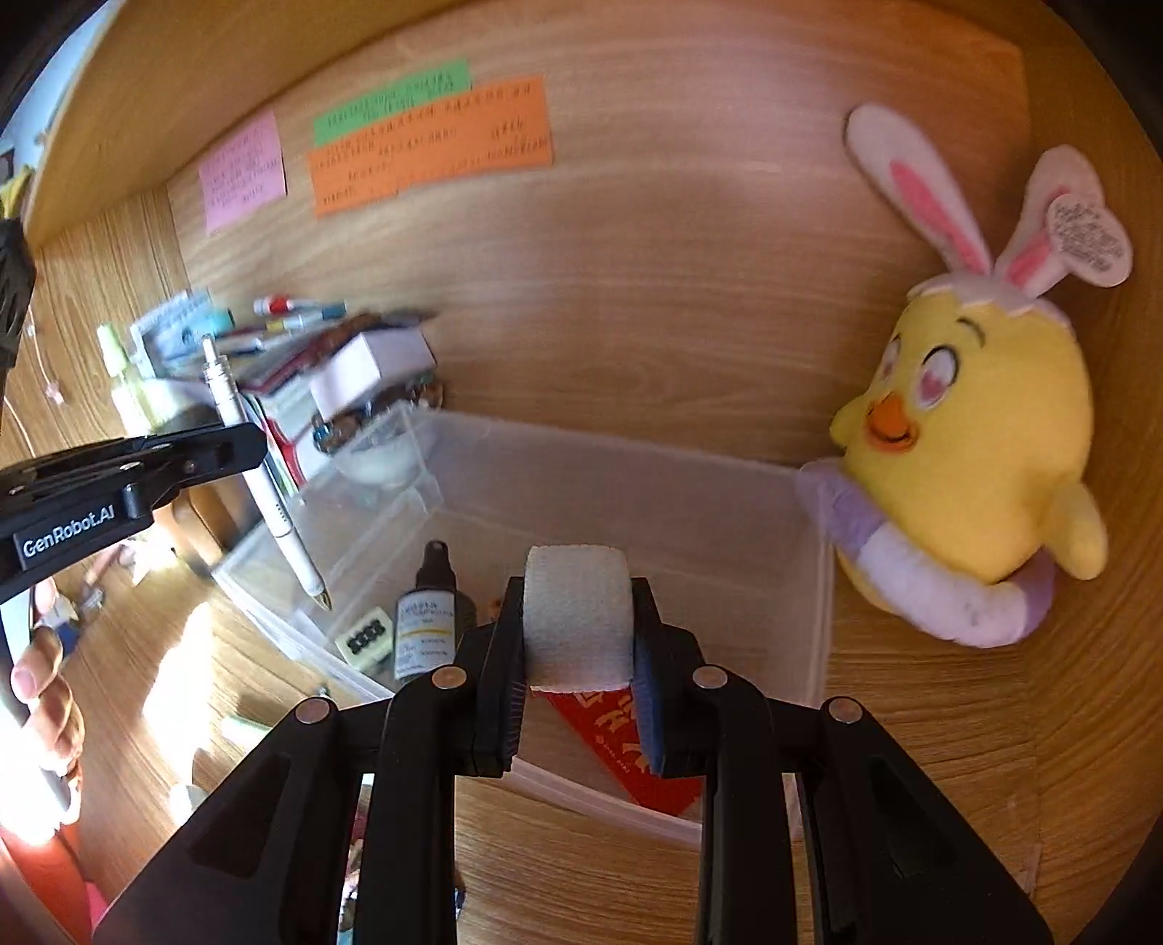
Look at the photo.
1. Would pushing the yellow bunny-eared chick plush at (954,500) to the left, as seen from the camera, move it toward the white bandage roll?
Yes.
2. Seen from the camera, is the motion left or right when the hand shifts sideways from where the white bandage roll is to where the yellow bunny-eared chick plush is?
Right.
